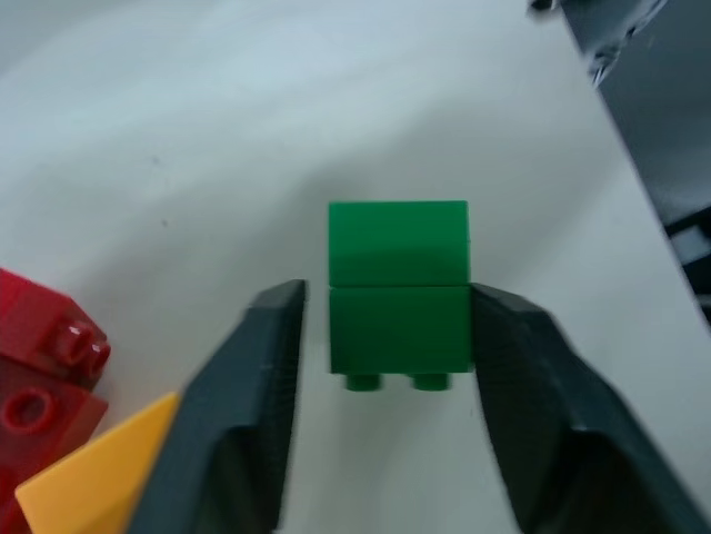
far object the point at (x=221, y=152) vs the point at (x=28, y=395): the point at (x=221, y=152)
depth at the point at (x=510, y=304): 8.5 centimetres
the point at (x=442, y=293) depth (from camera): 9.7 centimetres
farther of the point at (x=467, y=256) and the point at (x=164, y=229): the point at (x=164, y=229)
